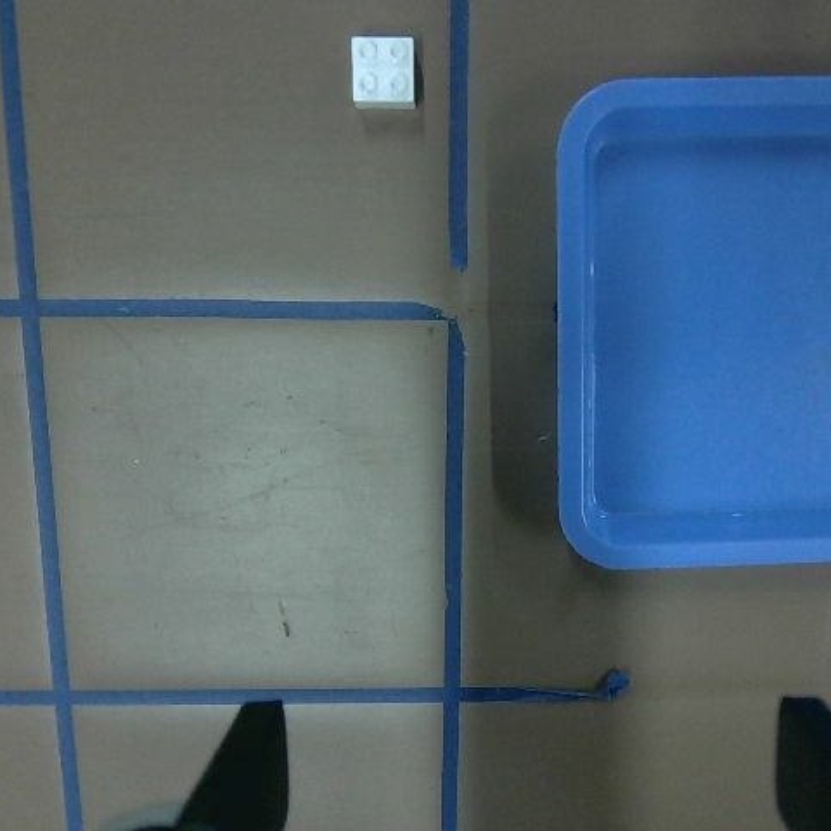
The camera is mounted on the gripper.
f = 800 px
How far laterally do the gripper fingers have to travel to be aligned with the white block, in centimetres? Tell me briefly.
Answer: Maybe 6.0 cm to the left.
How far laterally do the gripper fingers have to travel to be aligned with the tray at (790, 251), in centimetres? Tell me briefly.
Answer: Maybe 17.0 cm to the right.
how far is the white block in front of gripper along the direction its pointing
(Unit: centimetres) Tell me briefly.
Answer: Around 28.8 cm forward.
Teleop question: on the wrist feed, do I drive up or down to aim at the white block? Tell me briefly.
Answer: Looks like up.
